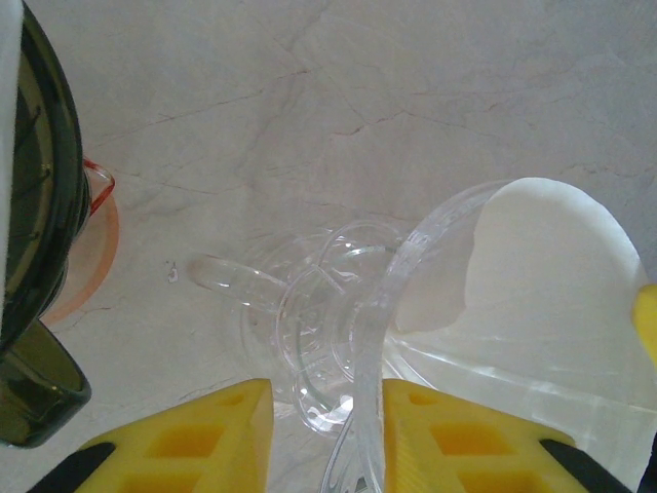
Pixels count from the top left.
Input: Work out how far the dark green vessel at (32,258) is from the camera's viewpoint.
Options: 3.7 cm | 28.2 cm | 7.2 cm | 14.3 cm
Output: 7.2 cm
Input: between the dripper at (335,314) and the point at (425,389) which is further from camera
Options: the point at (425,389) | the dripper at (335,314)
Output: the dripper at (335,314)
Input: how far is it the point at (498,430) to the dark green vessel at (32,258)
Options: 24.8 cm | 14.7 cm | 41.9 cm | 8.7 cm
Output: 8.7 cm
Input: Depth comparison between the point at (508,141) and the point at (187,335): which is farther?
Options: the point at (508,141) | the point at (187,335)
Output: the point at (508,141)
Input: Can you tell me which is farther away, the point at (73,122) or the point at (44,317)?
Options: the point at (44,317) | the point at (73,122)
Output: the point at (44,317)
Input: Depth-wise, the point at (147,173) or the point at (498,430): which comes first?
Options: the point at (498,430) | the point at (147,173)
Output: the point at (498,430)
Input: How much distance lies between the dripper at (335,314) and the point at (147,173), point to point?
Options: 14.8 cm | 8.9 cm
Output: 14.8 cm
